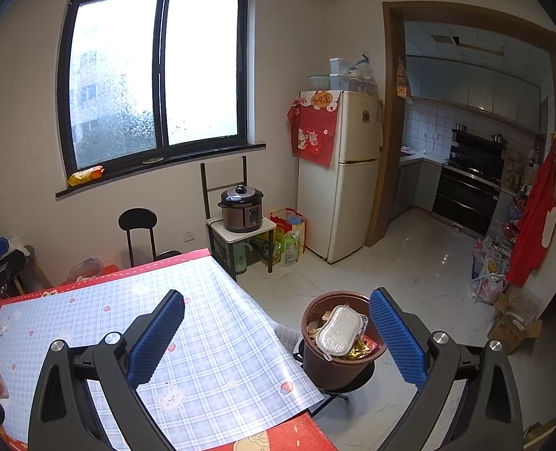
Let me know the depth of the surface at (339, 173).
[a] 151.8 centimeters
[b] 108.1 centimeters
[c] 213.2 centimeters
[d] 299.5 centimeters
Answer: [a]
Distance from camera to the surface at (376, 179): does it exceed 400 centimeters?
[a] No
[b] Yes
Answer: [a]
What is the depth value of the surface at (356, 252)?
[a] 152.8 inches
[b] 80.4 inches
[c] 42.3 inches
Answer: [b]
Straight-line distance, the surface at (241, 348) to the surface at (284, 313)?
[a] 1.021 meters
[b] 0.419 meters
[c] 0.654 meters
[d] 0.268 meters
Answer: [a]
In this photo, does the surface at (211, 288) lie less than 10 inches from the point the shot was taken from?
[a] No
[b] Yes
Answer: [a]
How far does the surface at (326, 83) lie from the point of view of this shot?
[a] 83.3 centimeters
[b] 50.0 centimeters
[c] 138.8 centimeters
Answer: [c]
